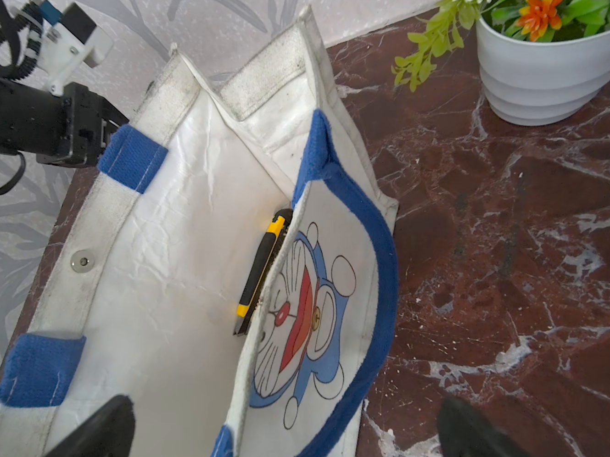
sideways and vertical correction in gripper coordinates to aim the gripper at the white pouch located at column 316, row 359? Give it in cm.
right: 2.9 centimetres, then down: 13.6 centimetres

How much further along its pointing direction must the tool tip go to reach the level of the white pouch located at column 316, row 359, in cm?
14.4 centimetres

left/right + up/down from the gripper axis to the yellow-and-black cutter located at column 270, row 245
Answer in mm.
left: 18 millimetres, then down: 93 millimetres

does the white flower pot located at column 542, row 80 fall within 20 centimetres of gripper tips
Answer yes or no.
no

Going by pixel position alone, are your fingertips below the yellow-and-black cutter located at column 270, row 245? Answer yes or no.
yes

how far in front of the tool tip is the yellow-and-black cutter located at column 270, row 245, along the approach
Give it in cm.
26.8 centimetres

